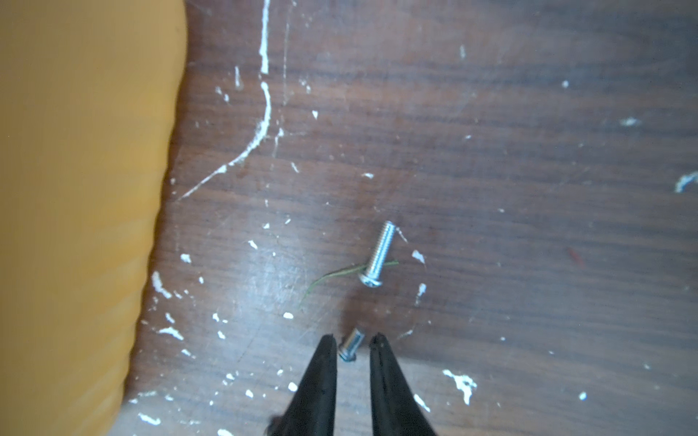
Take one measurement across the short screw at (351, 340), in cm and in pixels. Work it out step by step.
Real span ≈ 1.3 cm
Endpoints: (343, 360), (357, 329)
Span in the image = √((357 - 343)² + (360 - 329)²) = 34 px
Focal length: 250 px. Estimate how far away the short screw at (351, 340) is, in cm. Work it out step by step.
Depth = focal length · real span / span in the image = 250 · 1.3 / 34 = 9.6 cm
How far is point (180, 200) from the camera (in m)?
0.099
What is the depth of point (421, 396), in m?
0.108
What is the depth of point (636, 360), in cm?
9.7
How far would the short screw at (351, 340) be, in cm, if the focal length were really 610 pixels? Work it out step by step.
Depth = focal length · real span / span in the image = 610 · 1.3 / 34 = 23.3 cm
